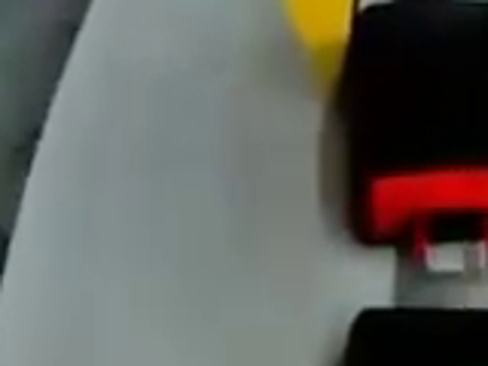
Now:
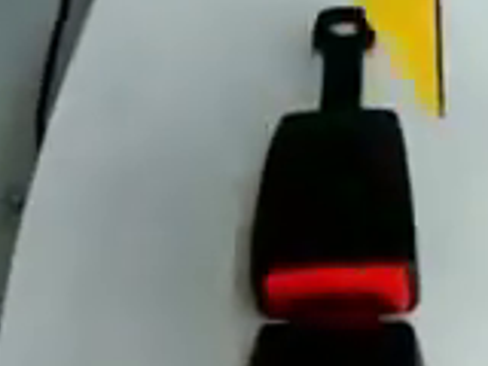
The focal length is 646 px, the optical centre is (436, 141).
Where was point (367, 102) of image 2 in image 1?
out of view
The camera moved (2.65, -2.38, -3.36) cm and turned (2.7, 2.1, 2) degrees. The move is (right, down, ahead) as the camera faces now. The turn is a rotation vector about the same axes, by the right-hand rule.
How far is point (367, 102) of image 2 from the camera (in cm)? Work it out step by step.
Same point in image 1: out of view, so can't triangulate
Depth by eye ≈ 26.3 cm
